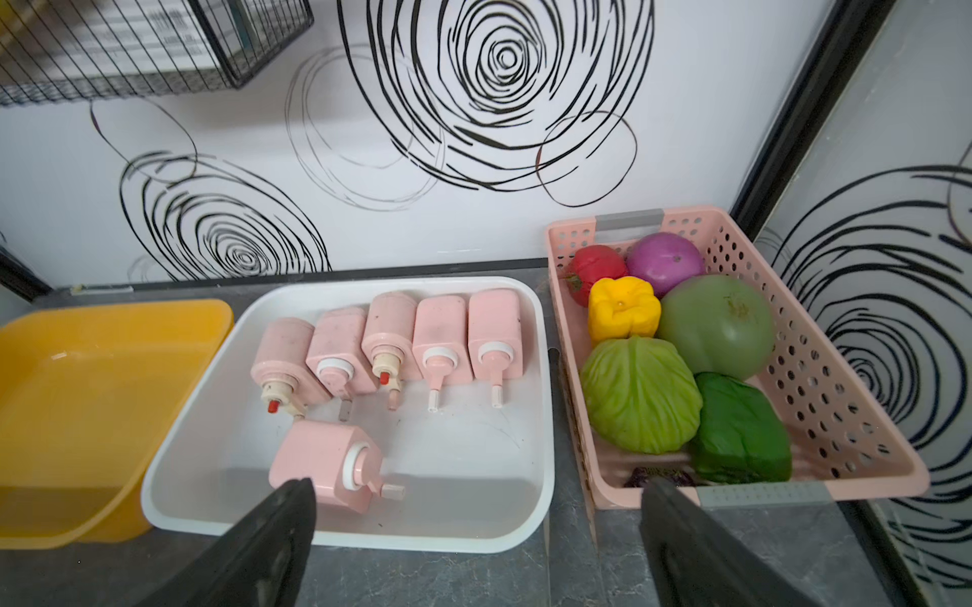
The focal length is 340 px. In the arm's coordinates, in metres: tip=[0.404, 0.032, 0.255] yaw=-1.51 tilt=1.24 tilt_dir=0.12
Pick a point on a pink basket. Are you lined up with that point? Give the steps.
Pink basket: pixel (788, 487)
Going straight down, the gripper lands at: (527, 599)
Gap right in the picture ~ 0.178 m
Gap up in the picture ~ 0.046 m
Picture right, in the arm's axes = (cos(yaw), sin(yaw)) = (cos(-1.51), sin(-1.51)) = (0.061, -0.998)
Picture up, in the arm's axes = (-sin(yaw), cos(yaw)) = (0.998, 0.061)
Move = gap right * picture right + gap up * picture up = 0.178 * (0.061, -0.998) + 0.046 * (0.998, 0.061) = (0.057, -0.175) m
Goal = tip + move = (0.404, 0.032) + (0.057, -0.175) = (0.461, -0.143) m
Length of the move = sqrt(0.057**2 + (-0.175)**2) = 0.184 m
Lined up (within 0.02 m)? 0.184 >= 0.02, so no
